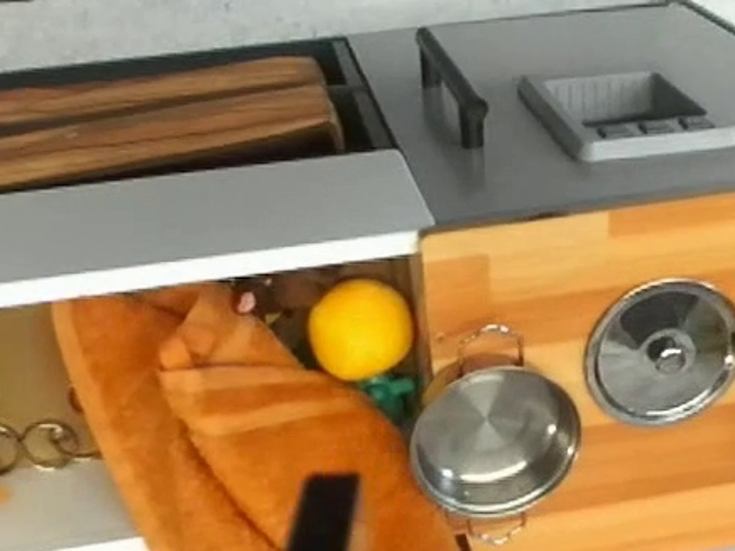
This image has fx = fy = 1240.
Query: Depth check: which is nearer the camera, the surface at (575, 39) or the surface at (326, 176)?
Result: The surface at (326, 176)
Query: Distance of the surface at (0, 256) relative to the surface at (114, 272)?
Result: Roughly 2.7 in
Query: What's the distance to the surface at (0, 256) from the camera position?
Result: Roughly 27.2 in
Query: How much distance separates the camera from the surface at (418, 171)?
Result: Roughly 29.7 in
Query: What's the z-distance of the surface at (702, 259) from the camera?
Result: Roughly 26.4 in
